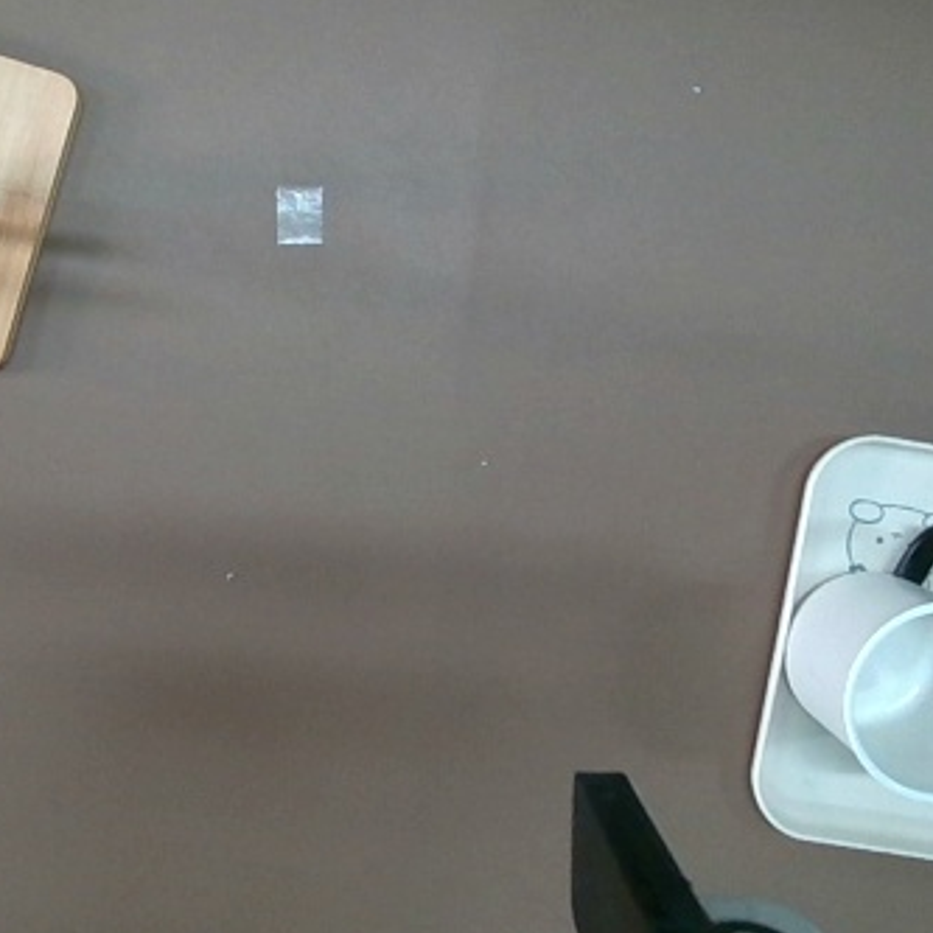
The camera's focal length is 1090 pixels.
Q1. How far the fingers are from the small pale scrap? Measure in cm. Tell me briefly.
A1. About 43.4 centimeters.

